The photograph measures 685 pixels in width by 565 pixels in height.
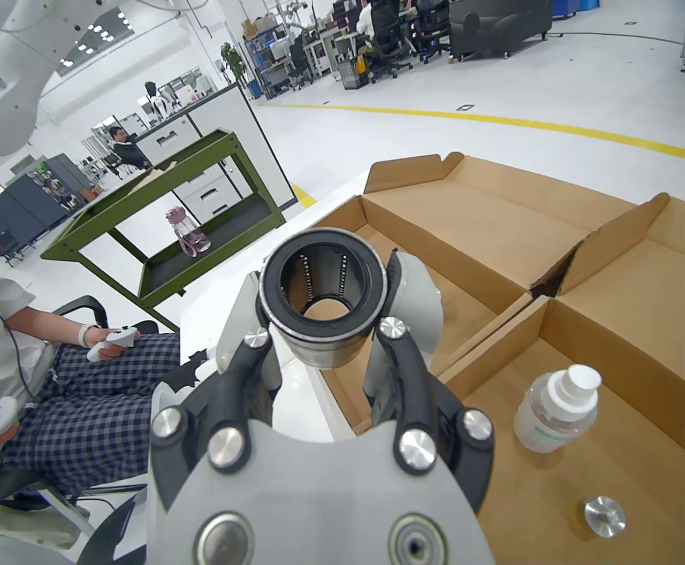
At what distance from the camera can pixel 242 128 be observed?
5.723 ft

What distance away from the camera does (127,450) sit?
18.97 inches

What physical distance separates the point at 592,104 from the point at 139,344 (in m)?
2.77

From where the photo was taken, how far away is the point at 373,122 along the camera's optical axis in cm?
275.3

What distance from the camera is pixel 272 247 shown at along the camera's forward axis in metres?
0.60

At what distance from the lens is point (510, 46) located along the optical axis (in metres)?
2.64

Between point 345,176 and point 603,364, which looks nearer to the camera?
point 603,364

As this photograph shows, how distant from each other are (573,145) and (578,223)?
61.25 inches

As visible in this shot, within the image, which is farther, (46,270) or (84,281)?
(46,270)

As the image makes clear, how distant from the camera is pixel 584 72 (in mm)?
1865

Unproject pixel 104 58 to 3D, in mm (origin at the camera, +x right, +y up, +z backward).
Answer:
(-4531, 4315, -4669)

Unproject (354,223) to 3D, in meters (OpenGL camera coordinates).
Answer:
(0.043, 0.094, -0.492)

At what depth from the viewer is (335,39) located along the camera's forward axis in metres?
4.04

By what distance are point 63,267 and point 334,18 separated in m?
5.70

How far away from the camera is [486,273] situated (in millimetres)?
273

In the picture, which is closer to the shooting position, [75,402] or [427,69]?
[75,402]

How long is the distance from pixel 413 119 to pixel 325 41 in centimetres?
348.0
